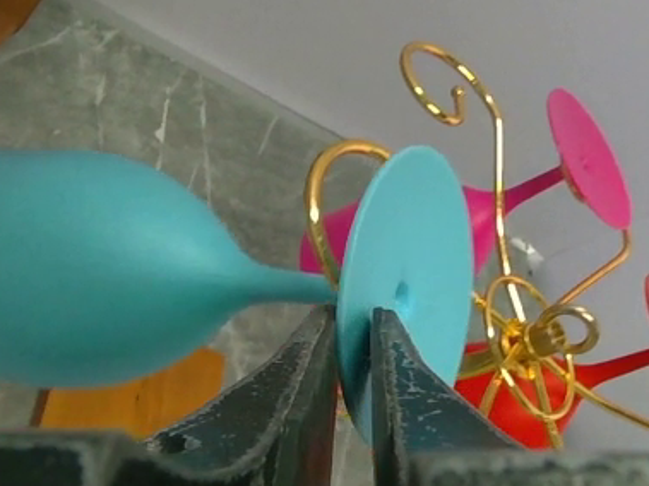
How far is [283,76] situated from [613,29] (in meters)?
0.33

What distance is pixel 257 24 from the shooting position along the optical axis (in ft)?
2.10

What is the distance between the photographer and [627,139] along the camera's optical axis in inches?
30.49

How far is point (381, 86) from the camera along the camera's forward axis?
2.325ft

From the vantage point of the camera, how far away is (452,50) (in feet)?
2.17

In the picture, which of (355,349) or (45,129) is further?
(45,129)

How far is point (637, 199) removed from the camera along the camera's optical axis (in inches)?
34.92

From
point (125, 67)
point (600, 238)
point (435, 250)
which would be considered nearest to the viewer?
point (435, 250)

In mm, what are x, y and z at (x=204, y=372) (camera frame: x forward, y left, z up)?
(507, 88, -96)

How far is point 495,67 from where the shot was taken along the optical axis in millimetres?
678

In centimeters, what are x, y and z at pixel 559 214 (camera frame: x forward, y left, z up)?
(93.0, -33.5, 4.0)

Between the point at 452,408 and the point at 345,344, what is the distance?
0.151 feet

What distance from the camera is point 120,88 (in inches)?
23.03

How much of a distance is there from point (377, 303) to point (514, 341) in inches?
4.52

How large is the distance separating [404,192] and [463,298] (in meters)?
0.05

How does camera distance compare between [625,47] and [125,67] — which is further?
[625,47]

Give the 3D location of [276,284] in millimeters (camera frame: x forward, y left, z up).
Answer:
(164, 11, -10)

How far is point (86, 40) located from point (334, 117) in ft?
0.90

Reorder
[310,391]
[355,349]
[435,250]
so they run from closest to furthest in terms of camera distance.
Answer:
[310,391] → [355,349] → [435,250]

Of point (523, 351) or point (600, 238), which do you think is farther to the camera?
point (600, 238)

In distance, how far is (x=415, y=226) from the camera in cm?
16.7

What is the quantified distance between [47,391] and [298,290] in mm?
328

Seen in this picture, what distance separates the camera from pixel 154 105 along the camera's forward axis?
60.3 centimetres
